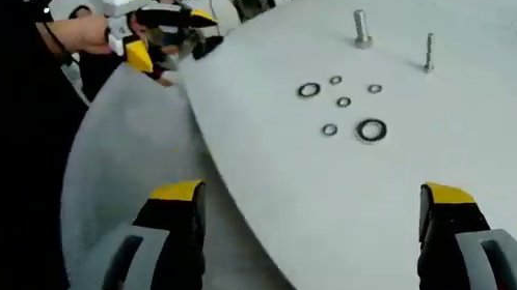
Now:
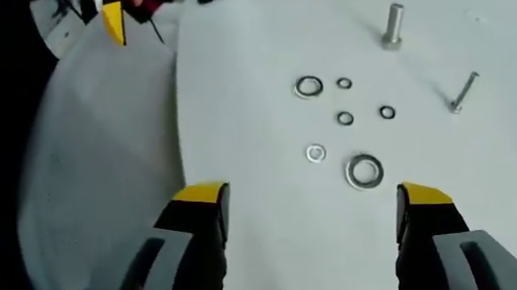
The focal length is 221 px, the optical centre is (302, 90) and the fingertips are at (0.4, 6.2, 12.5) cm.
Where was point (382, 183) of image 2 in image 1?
[388, 134]
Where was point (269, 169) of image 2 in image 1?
[297, 155]
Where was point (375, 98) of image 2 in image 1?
[362, 83]
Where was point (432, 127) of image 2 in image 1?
[413, 89]
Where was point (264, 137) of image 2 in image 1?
[286, 135]
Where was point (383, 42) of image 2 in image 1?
[357, 43]
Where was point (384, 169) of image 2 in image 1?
[386, 125]
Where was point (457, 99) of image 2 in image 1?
[427, 62]
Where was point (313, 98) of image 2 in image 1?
[314, 97]
